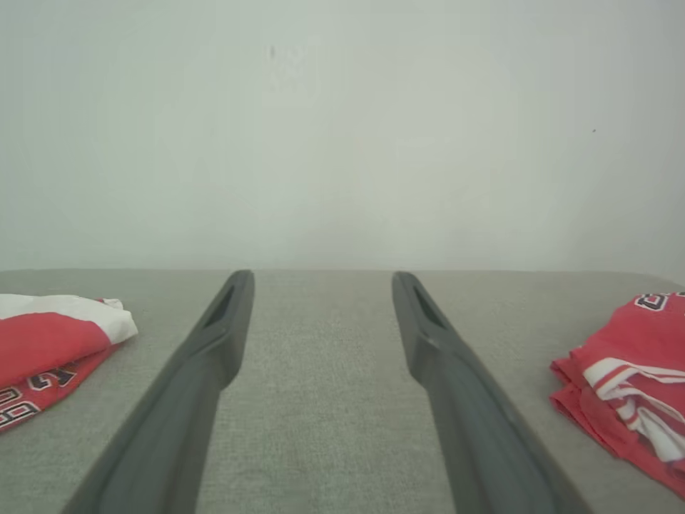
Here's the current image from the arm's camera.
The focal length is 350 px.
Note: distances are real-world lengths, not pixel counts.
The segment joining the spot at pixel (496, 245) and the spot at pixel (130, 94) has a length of 0.663 m.
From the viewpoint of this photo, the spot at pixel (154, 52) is 0.431 m away.
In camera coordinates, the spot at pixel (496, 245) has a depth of 0.694 m.
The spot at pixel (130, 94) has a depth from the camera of 0.441 m.
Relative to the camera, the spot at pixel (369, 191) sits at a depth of 0.585 m.
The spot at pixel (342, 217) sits 0.591 m from the camera.
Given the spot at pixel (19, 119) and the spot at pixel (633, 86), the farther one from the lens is the spot at pixel (633, 86).
